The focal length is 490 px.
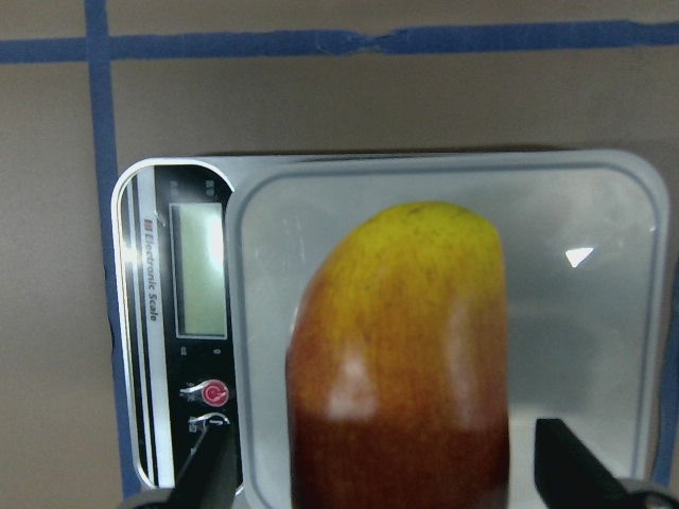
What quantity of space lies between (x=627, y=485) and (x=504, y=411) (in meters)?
0.071

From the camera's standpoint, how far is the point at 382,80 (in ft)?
0.643

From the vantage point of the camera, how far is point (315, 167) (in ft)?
0.553

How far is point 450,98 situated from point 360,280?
4.08 inches

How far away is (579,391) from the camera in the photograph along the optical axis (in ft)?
0.562

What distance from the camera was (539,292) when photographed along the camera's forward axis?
6.58 inches

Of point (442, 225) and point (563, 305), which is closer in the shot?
point (442, 225)

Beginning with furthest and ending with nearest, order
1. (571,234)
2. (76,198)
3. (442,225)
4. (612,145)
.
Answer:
1. (76,198)
2. (612,145)
3. (571,234)
4. (442,225)

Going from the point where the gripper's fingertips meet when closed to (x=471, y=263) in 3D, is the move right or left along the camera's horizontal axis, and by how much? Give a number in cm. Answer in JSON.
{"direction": "right", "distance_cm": 2.2}

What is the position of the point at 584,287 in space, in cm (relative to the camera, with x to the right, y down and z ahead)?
(8.1, 1.1, 16.5)

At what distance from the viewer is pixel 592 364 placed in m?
0.169

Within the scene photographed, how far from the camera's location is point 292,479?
0.135 metres

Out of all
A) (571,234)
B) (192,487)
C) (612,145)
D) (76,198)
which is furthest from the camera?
(76,198)

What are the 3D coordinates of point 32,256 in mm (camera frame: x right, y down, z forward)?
(-142, 0, 224)

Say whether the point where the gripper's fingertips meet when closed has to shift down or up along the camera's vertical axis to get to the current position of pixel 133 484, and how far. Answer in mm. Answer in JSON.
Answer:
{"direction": "down", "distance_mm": 53}

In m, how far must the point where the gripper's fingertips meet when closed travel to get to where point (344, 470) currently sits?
0.039

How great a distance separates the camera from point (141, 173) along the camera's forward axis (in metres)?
0.190

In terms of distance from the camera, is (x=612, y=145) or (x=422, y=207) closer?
(x=422, y=207)

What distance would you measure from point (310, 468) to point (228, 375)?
8.2cm

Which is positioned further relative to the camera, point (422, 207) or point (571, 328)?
point (571, 328)

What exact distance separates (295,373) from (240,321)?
0.057 m

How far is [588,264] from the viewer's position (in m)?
0.164

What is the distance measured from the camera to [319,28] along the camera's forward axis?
0.195m

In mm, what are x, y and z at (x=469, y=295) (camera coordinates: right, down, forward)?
(33, 10, 127)

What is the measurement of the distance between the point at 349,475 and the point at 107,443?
0.164 metres

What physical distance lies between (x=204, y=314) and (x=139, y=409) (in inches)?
2.08

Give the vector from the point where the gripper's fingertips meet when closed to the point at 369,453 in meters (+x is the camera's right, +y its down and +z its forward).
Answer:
(-0.006, -0.009, -0.039)
